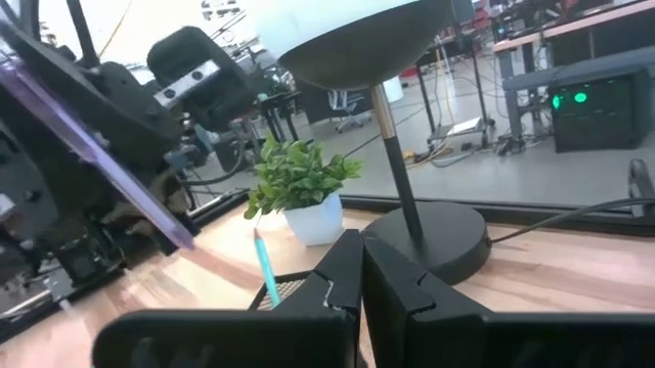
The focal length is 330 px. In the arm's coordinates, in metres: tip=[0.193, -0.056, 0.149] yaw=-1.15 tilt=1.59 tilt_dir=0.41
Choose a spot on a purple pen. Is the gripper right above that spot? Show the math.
Purple pen: pixel (103, 153)
Spot straight below the gripper: below the picture
Gap right in the picture: about -0.098 m
Gap up in the picture: about 0.043 m
Picture right, in the arm's axes = (cos(yaw), sin(yaw)) = (cos(-1.15), sin(-1.15)) = (0.408, -0.913)
Picture up, in the arm's axes = (-sin(yaw), cos(yaw)) = (0.913, 0.408)
Move = gap right * picture right + gap up * picture up = -0.098 * (0.408, -0.913) + 0.043 * (0.913, 0.408) = (-0.001, 0.107) m
New position = tip + move = (0.193, -0.056) + (-0.001, 0.107) = (0.192, 0.051) m
Length of the move = sqrt((-0.001)^2 + 0.107^2) = 0.107 m
Lined up (within 0.02 m)? 0.107 >= 0.02, so no
